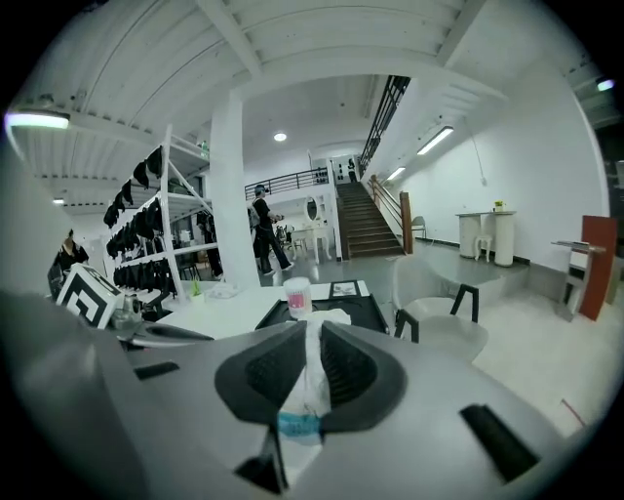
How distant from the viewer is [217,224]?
119.9 centimetres

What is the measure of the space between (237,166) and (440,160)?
4.05 metres

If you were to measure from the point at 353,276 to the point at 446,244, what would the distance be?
2781mm

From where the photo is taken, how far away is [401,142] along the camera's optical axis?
2.69 m

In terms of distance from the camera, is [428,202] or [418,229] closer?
[428,202]

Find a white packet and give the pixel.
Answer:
(309,378)

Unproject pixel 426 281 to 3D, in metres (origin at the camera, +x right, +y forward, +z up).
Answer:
(0.687, 0.777, -0.190)

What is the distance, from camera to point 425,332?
2.014ft

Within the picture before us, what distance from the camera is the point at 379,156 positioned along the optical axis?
3627 millimetres

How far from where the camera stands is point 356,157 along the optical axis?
18.034 ft

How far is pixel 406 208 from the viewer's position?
2.70 meters

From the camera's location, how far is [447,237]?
2846 millimetres

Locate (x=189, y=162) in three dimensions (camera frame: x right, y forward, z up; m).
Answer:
(-1.273, 1.084, 0.895)

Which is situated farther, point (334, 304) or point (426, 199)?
point (426, 199)

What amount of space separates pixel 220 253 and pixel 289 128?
241.32 inches

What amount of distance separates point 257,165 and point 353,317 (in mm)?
7398

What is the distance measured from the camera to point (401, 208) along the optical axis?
2.78 metres

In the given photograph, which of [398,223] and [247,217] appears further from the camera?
[398,223]
